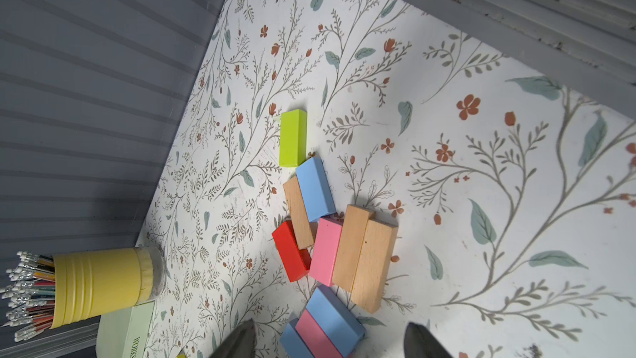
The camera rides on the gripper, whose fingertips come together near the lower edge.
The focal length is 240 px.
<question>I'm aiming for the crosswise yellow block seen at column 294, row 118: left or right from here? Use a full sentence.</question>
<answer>To reach the crosswise yellow block seen at column 294, row 118, the hand has to go left.</answer>
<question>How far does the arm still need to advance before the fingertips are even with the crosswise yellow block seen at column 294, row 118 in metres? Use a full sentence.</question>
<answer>The axial distance from the jaws to the crosswise yellow block seen at column 294, row 118 is 0.22 metres.</answer>
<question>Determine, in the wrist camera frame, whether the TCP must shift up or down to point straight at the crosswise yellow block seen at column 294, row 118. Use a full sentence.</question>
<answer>To point right at the crosswise yellow block seen at column 294, row 118, the image-frame shift for the gripper is up.</answer>
